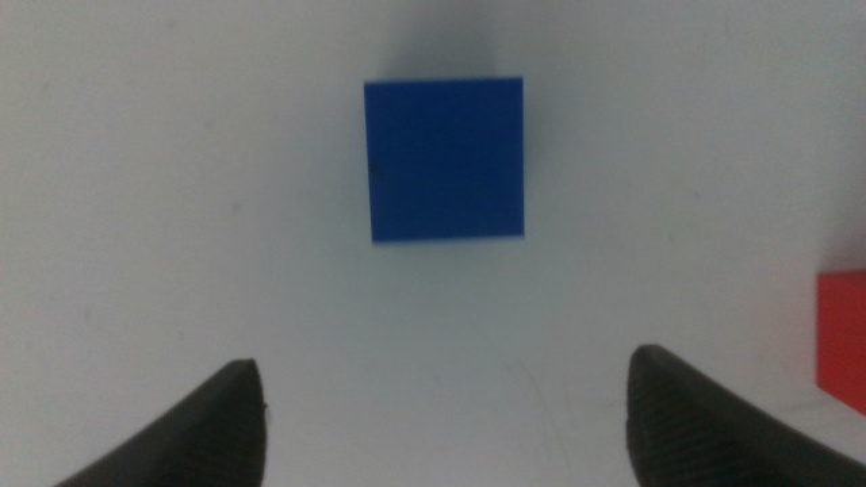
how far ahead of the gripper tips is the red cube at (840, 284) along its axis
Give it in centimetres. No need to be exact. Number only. 13
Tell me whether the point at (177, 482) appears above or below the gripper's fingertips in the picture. Below
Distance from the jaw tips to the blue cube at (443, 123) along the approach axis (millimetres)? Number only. 92
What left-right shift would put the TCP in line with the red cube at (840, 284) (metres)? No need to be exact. right by 0.16
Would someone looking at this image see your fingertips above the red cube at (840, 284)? Nope
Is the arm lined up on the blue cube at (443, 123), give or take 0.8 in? Nope
